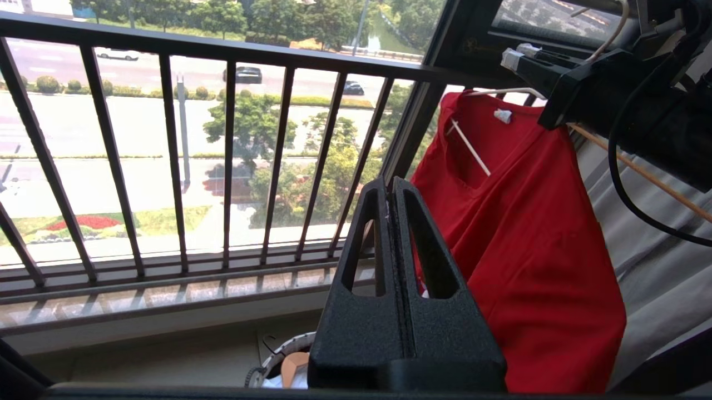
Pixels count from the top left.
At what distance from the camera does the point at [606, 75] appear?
about 0.321 m

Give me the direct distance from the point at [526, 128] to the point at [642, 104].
about 0.151 m

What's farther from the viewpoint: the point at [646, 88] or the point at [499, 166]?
the point at [499, 166]

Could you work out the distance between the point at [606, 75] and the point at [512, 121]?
about 0.140 m

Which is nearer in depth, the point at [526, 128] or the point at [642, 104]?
the point at [642, 104]

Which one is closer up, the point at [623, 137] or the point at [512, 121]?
the point at [623, 137]

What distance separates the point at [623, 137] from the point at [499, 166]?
about 0.165 m

